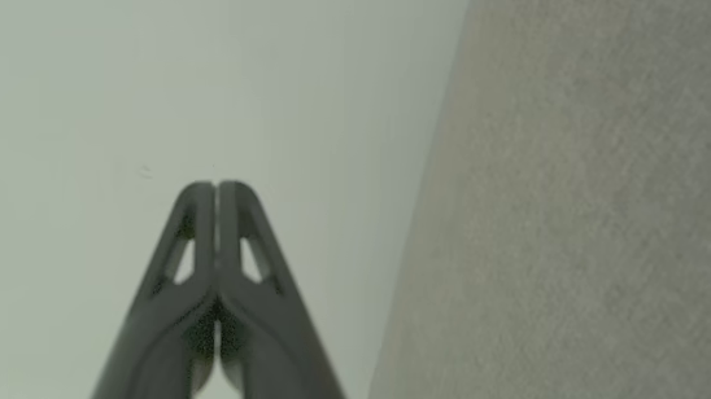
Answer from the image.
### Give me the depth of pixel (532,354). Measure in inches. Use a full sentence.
The distance between the lens and pixel (532,354) is 11.1 inches.

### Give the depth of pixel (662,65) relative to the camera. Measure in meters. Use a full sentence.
From the viewpoint of this photo, pixel (662,65) is 0.204 meters away.

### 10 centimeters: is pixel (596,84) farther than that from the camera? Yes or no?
yes

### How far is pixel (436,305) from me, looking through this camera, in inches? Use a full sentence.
The depth of pixel (436,305) is 16.0 inches.

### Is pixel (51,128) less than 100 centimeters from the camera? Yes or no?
yes

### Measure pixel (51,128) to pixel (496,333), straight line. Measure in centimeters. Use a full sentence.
The actual distance between pixel (51,128) and pixel (496,333) is close to 42.7 centimeters.

